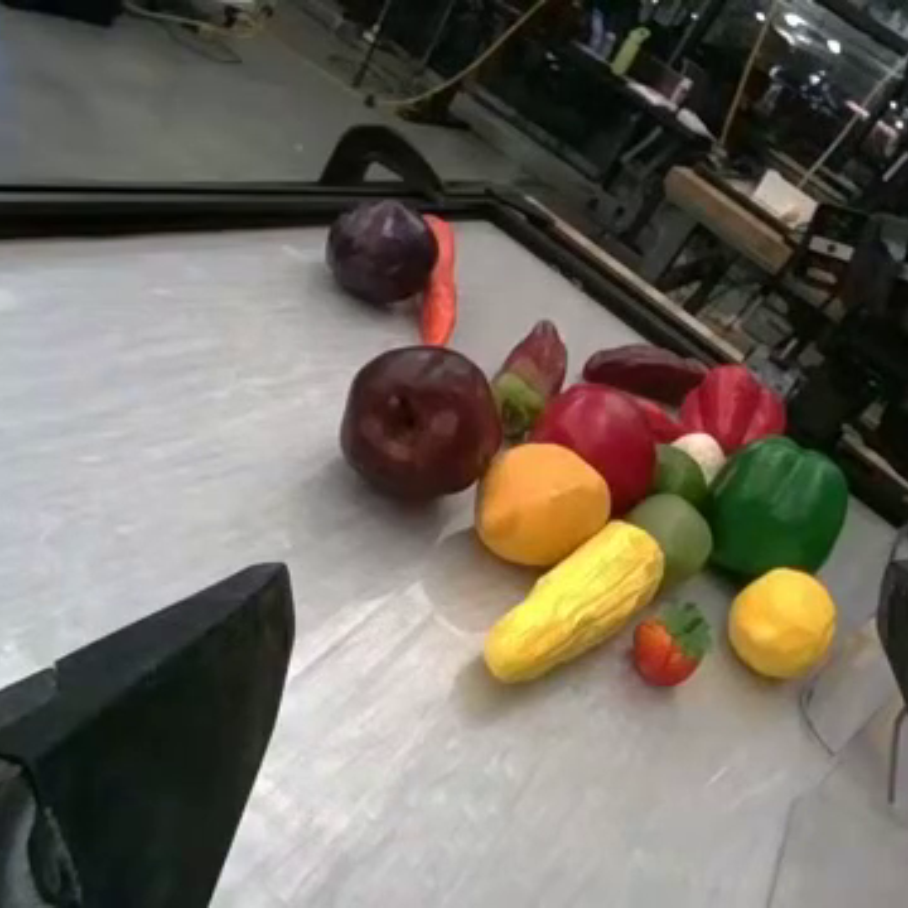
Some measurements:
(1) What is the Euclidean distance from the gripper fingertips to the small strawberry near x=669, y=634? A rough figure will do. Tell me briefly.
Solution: Around 0.25 metres, I'd say.
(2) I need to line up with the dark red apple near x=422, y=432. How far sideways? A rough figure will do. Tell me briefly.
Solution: Roughly 0.05 metres left for the dark red apple near x=422, y=432.
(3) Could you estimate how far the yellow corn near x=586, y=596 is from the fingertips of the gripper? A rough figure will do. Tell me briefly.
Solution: 0.22 metres.
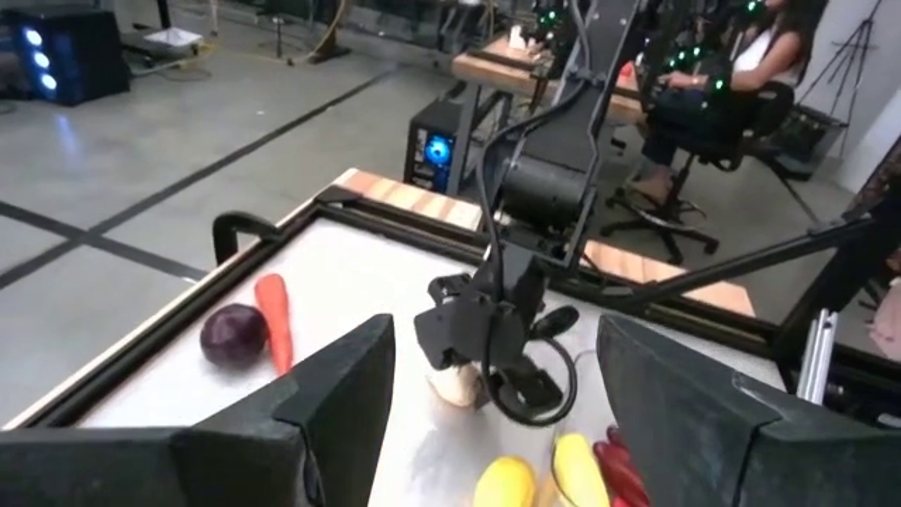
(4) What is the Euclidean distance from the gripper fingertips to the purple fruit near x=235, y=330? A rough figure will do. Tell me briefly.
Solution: Around 0.43 metres, I'd say.
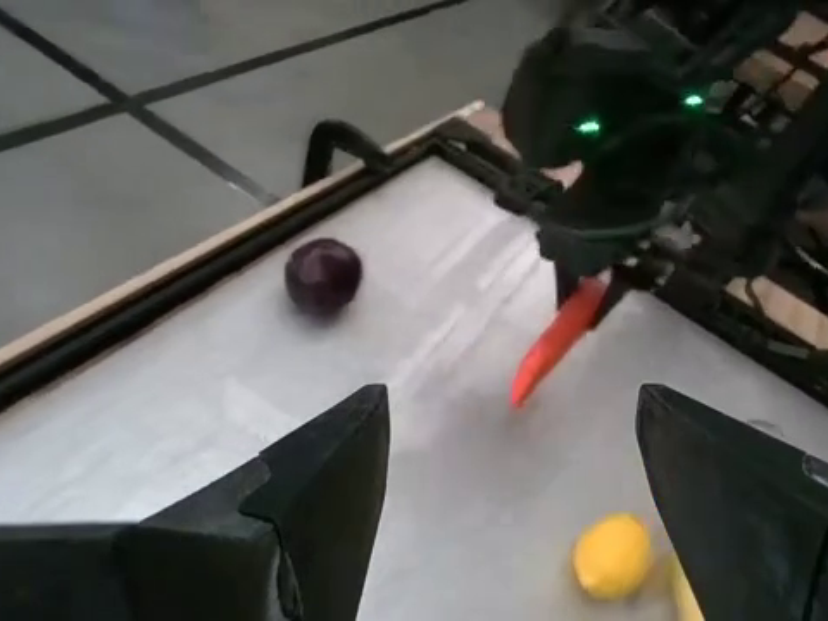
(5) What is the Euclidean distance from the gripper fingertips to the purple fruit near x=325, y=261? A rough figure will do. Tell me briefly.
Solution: Around 0.38 metres, I'd say.
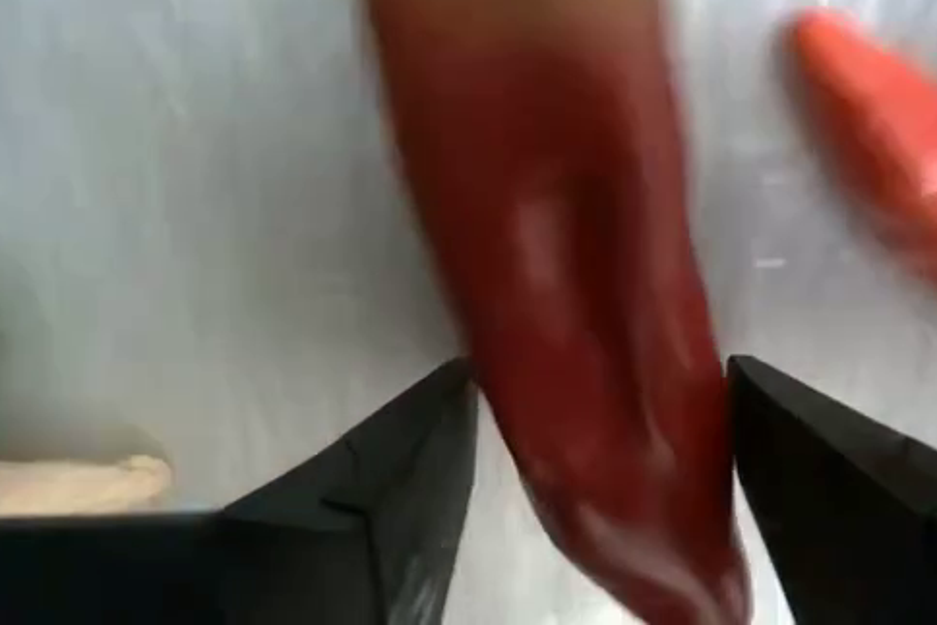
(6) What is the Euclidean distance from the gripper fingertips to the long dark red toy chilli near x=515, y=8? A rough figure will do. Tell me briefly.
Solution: Around 0.06 metres, I'd say.
